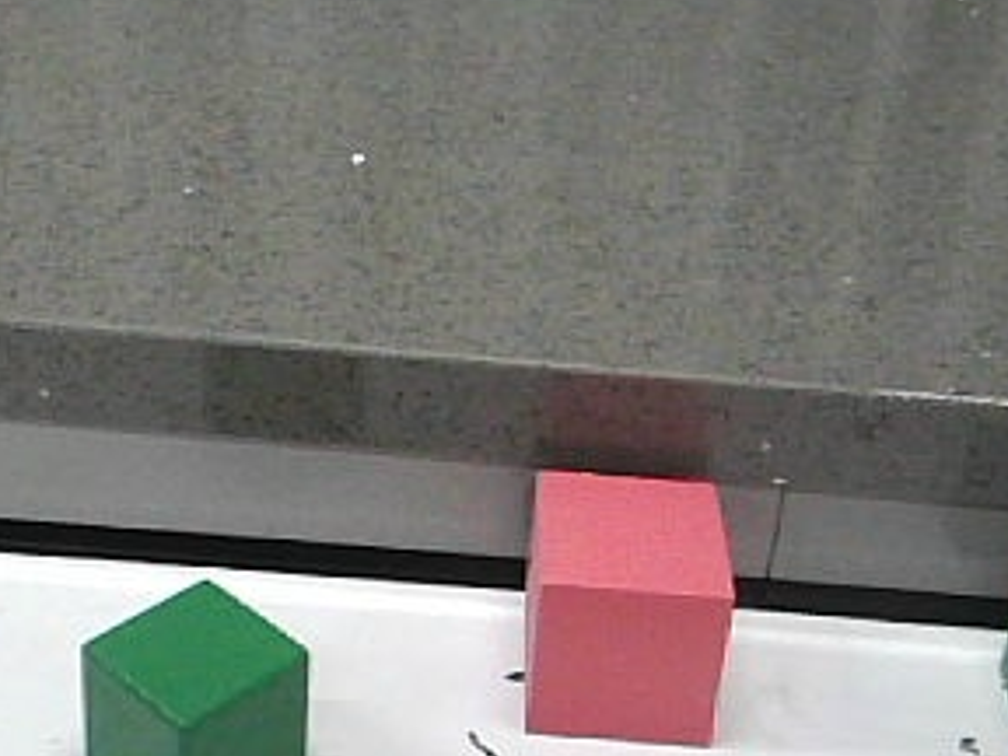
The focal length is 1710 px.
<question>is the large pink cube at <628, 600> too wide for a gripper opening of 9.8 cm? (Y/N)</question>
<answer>N</answer>
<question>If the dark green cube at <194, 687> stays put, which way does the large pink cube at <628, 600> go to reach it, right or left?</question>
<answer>left</answer>
